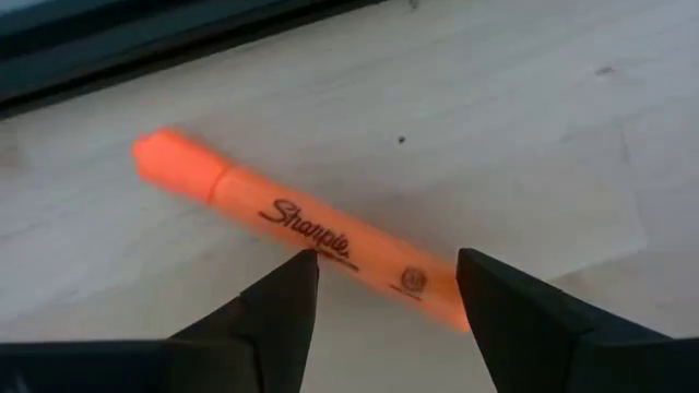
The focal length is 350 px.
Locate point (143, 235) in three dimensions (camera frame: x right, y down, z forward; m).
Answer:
(-0.073, 0.012, 0.122)

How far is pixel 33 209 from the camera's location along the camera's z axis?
0.121 metres

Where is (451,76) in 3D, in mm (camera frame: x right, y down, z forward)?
(34, -43, 122)

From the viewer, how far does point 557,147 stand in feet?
0.408

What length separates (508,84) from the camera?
12.3 cm

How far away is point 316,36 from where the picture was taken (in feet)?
0.394

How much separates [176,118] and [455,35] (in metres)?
0.100

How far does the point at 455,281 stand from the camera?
0.112 meters

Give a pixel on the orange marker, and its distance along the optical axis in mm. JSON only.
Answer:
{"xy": [296, 225], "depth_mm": 108}

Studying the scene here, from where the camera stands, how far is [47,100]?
0.116m

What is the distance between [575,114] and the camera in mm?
124

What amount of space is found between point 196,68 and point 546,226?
134 mm

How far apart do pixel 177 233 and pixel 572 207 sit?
14.0 centimetres

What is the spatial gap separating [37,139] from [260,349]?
11.9cm

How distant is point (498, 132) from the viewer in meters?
0.124
